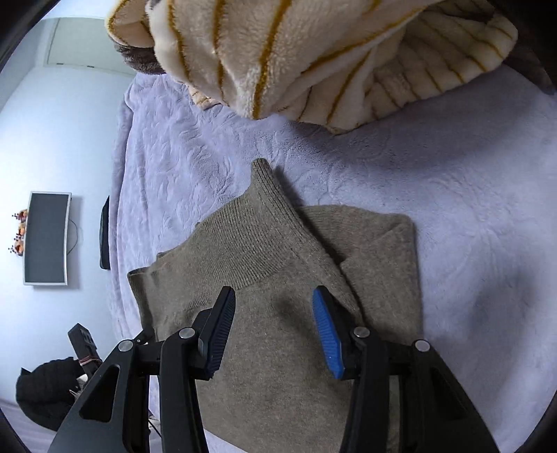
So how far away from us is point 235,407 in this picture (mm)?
The depth is 157 mm.

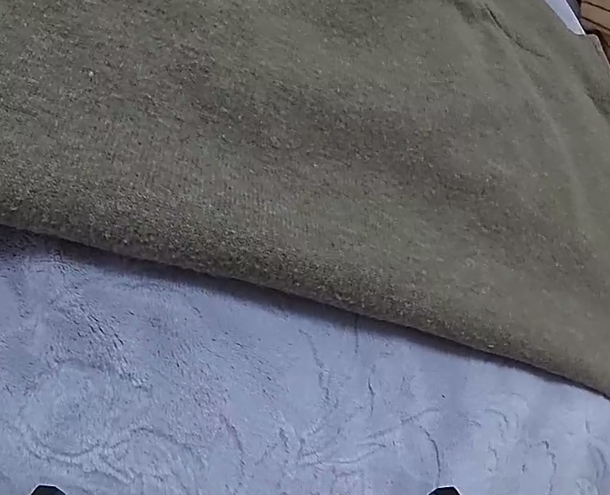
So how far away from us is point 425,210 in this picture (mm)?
The depth is 191 mm.

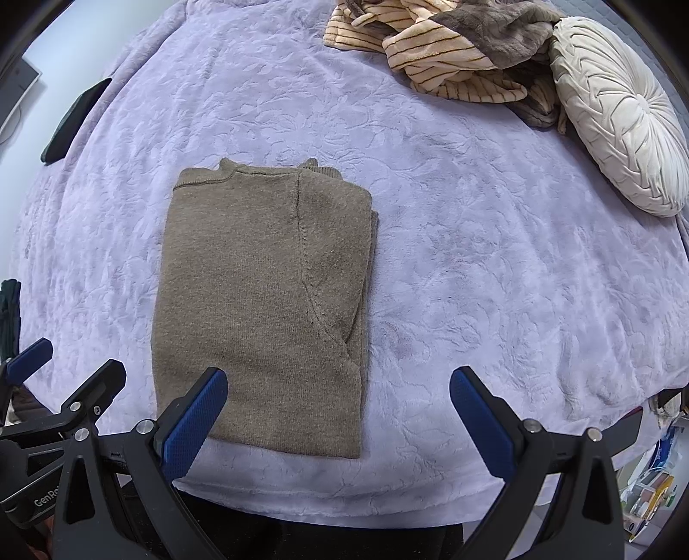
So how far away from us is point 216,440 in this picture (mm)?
The depth is 201 mm.

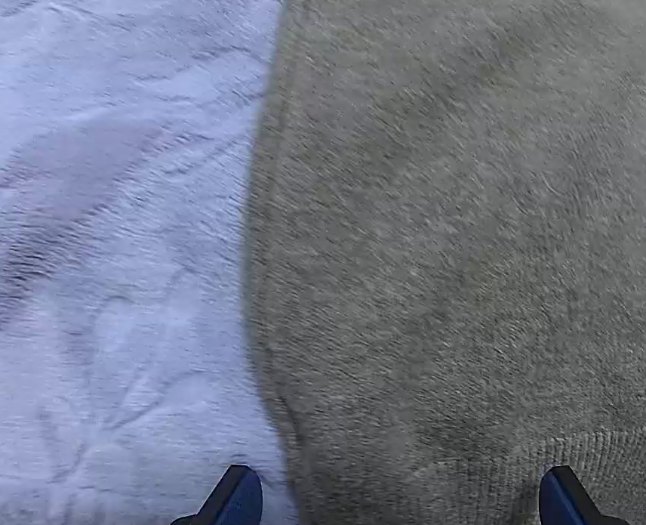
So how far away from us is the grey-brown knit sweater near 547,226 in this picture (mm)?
The depth is 145 mm.

